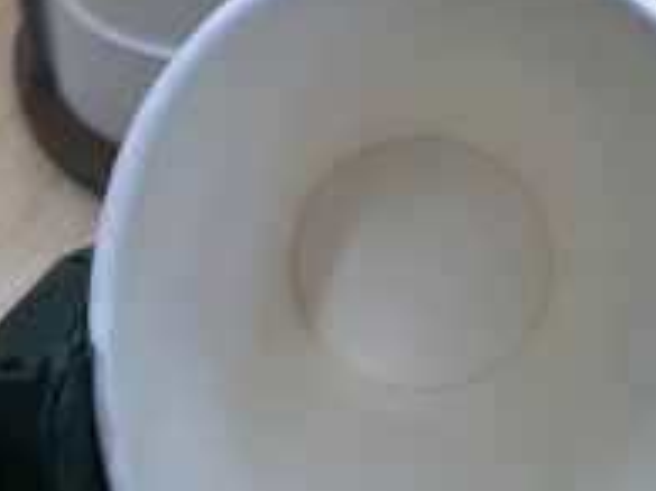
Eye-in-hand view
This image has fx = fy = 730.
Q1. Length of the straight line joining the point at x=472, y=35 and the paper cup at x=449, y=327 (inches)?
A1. approx. 2.4 inches

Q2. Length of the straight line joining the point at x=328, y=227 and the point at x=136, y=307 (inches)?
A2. approx. 2.4 inches

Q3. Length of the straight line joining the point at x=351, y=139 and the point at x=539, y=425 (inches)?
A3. approx. 2.1 inches

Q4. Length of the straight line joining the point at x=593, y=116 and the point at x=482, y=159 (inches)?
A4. approx. 1.3 inches

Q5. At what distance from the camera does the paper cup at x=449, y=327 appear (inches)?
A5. approx. 5.4 inches

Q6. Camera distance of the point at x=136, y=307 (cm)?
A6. approx. 8.0 centimetres

